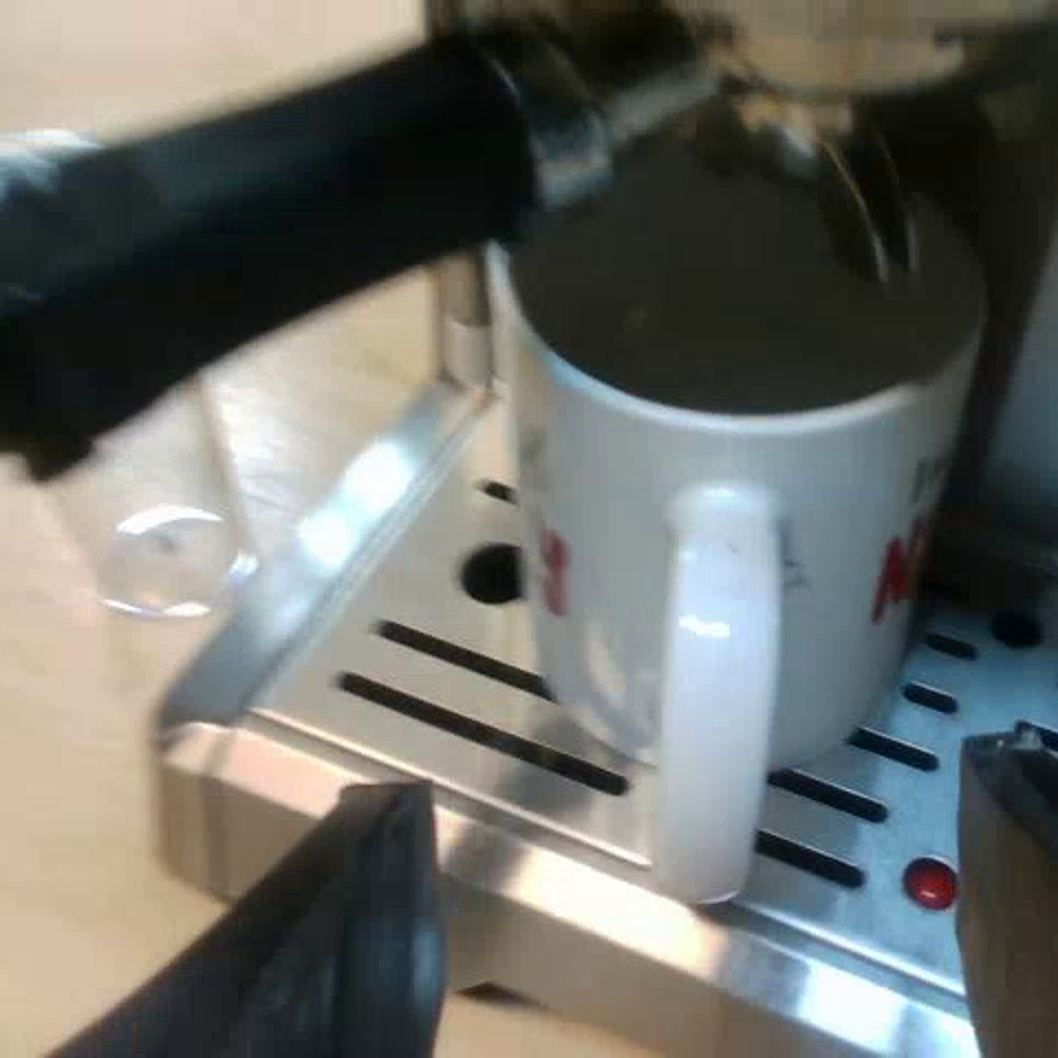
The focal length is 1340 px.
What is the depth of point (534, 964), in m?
0.262
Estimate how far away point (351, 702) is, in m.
0.276
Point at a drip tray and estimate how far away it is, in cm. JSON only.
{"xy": [404, 673], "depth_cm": 28.1}
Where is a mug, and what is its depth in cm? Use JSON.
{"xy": [721, 556], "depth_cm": 19.5}
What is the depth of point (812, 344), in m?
0.207
